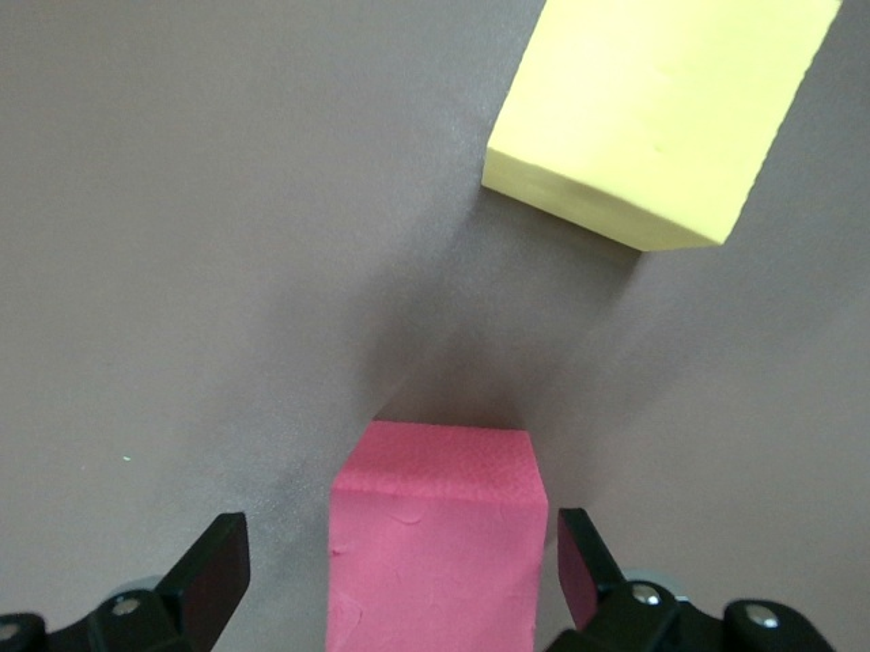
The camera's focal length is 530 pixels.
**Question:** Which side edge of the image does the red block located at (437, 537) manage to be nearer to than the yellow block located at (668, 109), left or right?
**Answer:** Left

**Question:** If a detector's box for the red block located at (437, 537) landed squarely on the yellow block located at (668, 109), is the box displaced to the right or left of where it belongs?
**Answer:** Right

